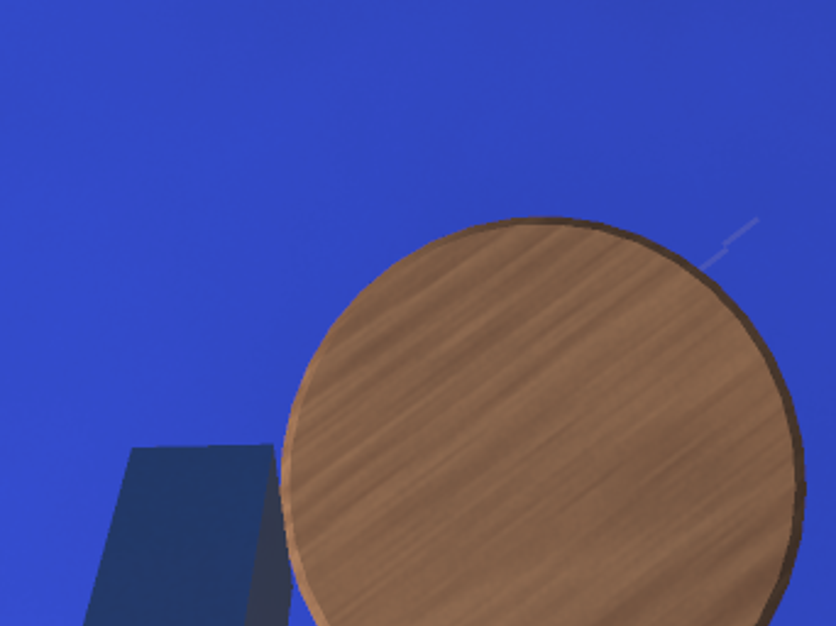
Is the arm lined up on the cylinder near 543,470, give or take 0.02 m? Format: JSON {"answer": true}
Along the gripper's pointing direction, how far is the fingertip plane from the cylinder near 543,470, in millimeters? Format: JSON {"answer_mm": 9}
